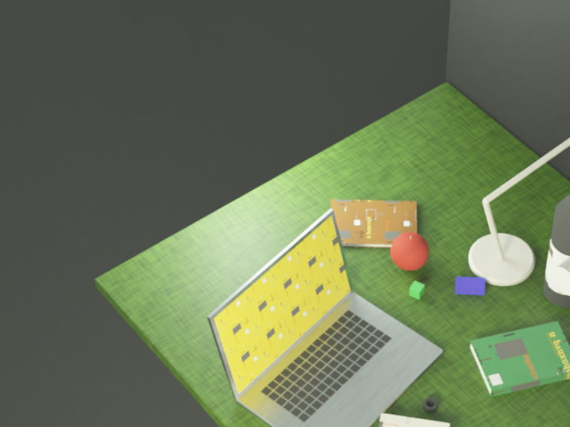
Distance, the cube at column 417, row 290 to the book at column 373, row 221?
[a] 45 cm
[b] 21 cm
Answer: [b] 21 cm
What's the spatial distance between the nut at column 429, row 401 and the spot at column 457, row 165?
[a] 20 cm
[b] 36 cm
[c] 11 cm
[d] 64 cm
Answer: [d] 64 cm
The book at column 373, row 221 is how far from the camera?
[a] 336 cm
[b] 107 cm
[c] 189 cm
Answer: [a] 336 cm
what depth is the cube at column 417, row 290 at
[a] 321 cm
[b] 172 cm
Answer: [a] 321 cm
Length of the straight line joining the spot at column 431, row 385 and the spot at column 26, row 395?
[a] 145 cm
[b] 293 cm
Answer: [a] 145 cm
